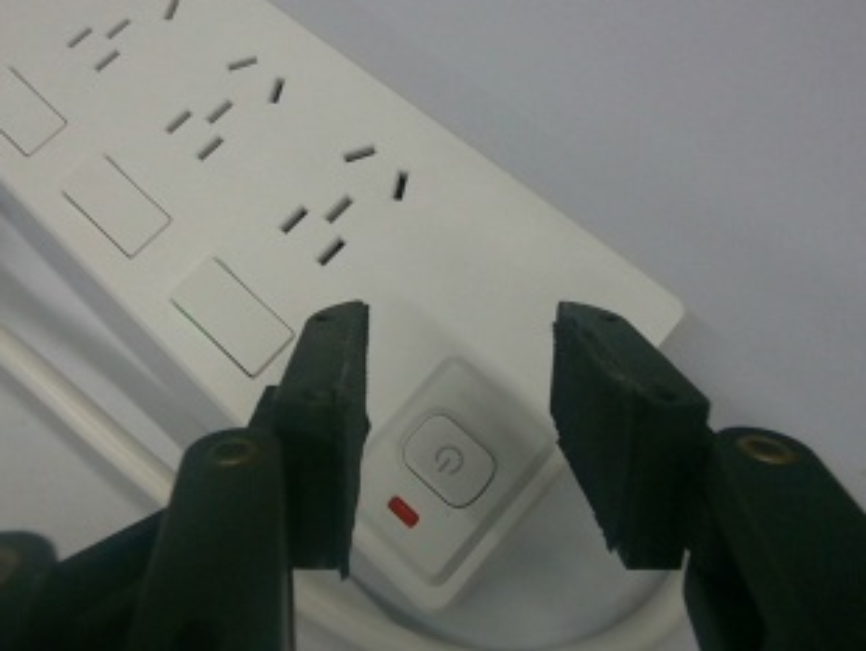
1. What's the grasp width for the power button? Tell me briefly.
About 1.8 cm.
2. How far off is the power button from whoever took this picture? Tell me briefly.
About 12.2 cm.
